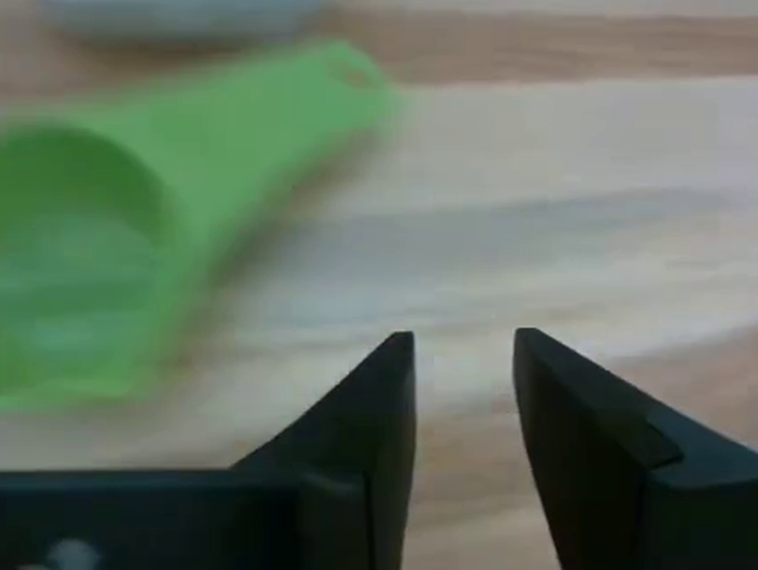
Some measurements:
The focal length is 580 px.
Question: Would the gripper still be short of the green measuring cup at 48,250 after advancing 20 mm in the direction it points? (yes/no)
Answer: yes

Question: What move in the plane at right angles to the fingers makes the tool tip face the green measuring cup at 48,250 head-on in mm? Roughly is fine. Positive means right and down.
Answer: -103, -7

